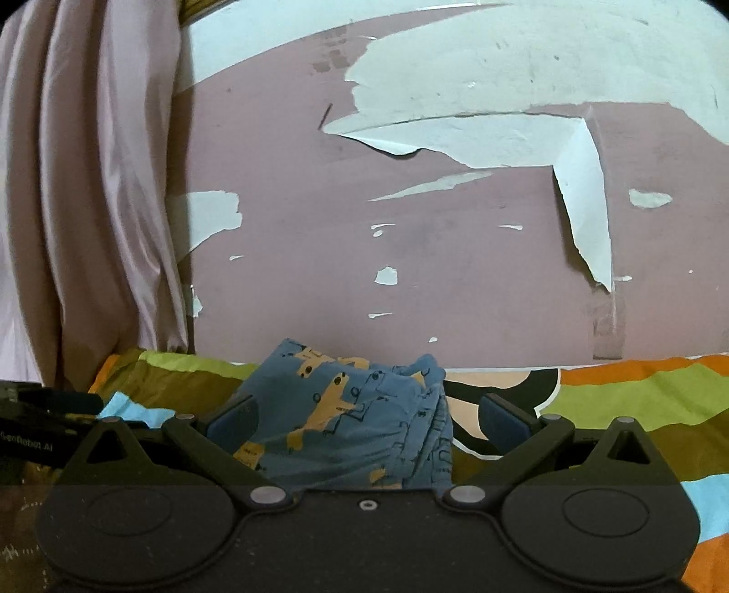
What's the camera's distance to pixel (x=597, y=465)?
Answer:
5.9 centimeters
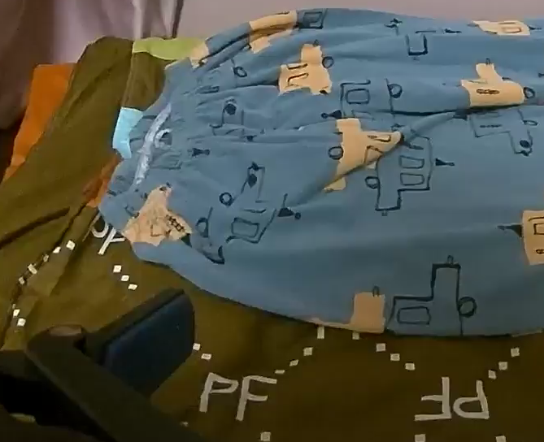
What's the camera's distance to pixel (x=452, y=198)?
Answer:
33.3 centimeters
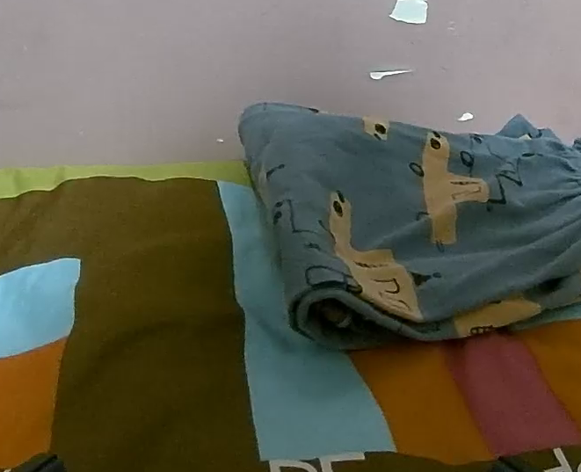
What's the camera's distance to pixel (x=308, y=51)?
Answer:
45.3 centimeters
